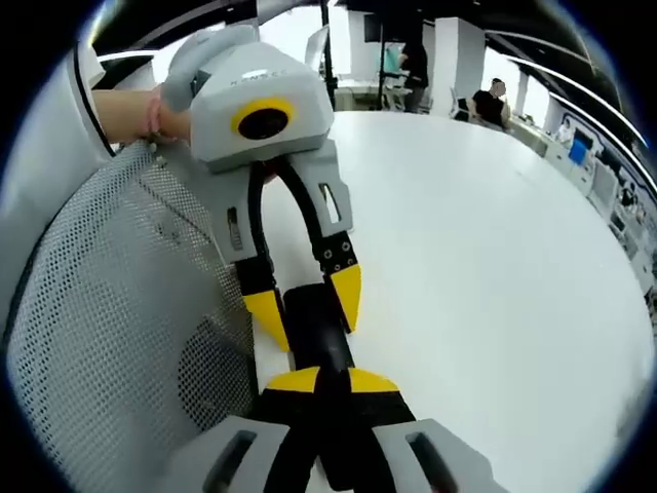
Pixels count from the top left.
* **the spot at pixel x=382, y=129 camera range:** 44.4 cm
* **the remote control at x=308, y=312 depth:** 14.0 cm
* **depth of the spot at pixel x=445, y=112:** 248.5 cm
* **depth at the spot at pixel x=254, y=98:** 5.9 cm
